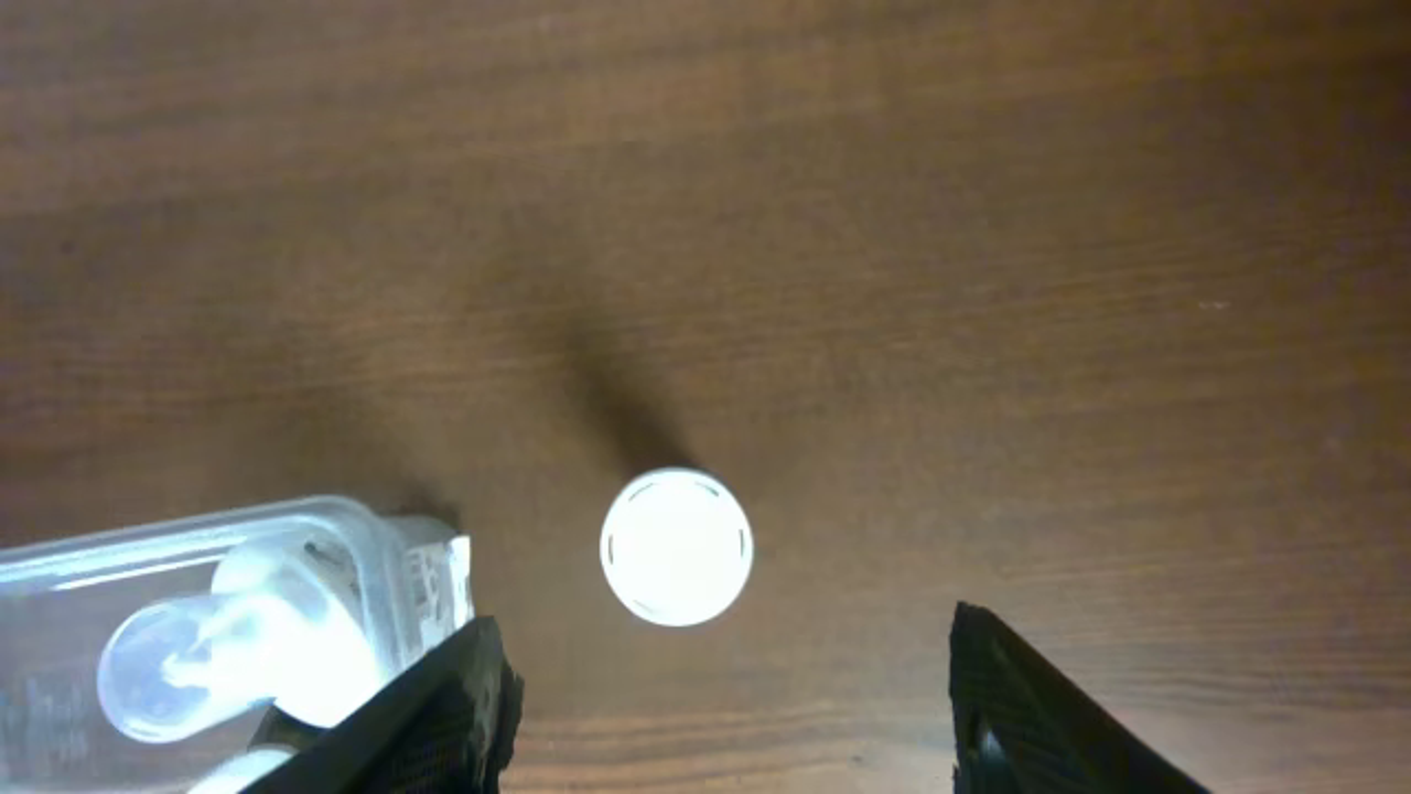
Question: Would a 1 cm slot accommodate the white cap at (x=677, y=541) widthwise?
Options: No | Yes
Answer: No

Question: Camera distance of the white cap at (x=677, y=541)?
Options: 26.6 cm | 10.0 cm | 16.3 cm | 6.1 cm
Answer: 16.3 cm

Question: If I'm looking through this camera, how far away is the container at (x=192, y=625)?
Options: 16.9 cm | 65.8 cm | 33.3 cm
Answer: 16.9 cm

